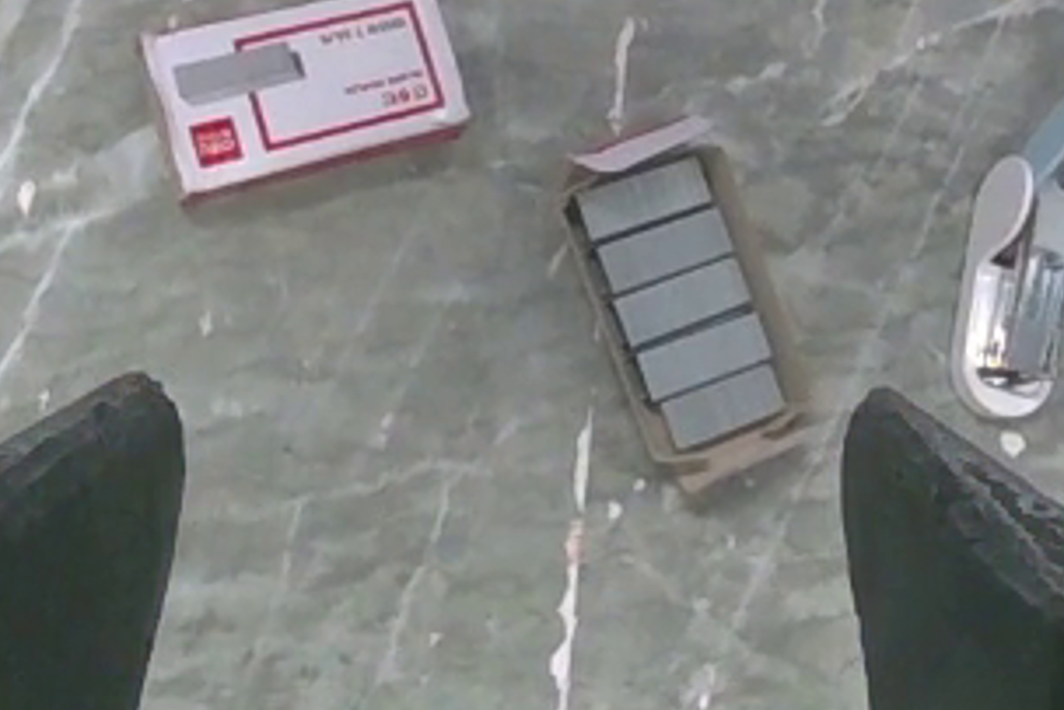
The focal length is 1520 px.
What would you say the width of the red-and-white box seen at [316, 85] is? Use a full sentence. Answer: The physical width of the red-and-white box seen at [316, 85] comes out to 37 mm.
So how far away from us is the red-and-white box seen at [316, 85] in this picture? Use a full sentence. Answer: The distance from the camera to the red-and-white box seen at [316, 85] is 347 mm.
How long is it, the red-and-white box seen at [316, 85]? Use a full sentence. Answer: The span of the red-and-white box seen at [316, 85] along its longest direction is 67 mm.
